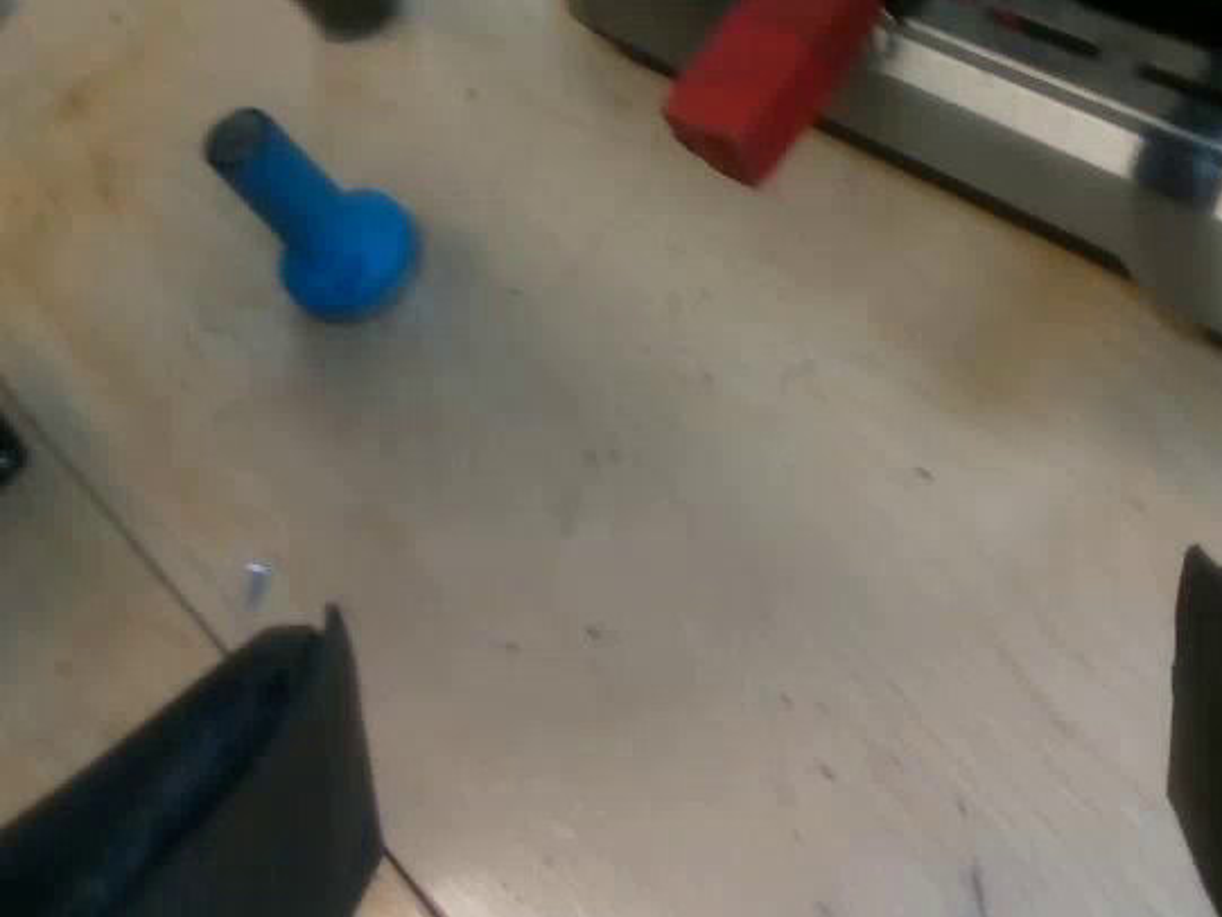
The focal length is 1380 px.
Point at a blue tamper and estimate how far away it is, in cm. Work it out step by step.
Pixel: (319, 213)
Endpoints: (205, 159), (399, 288)
Apparent span = √((399 − 205)² + (288 − 159)²) = 233 px
True span ≈ 7.4 cm
Distance from the camera = focal length × true span / apparent span = 1380 × 7.4 / 233 = 43.8 cm
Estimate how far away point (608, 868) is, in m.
0.357
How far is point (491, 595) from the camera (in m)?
0.409
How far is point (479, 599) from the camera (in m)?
0.410
